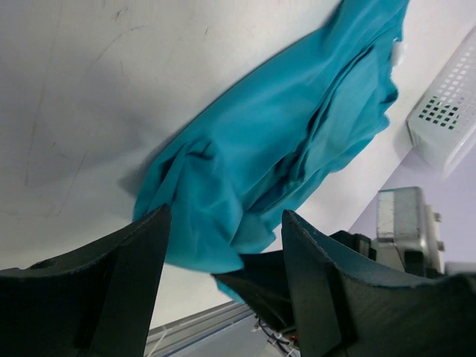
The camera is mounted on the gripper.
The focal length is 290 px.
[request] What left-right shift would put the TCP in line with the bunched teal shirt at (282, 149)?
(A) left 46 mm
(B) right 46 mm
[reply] B
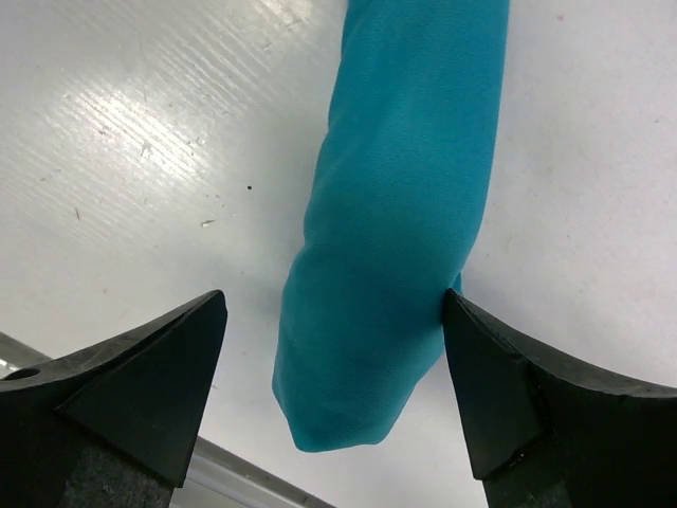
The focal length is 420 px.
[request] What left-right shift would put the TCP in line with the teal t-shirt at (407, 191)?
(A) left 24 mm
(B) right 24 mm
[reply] B
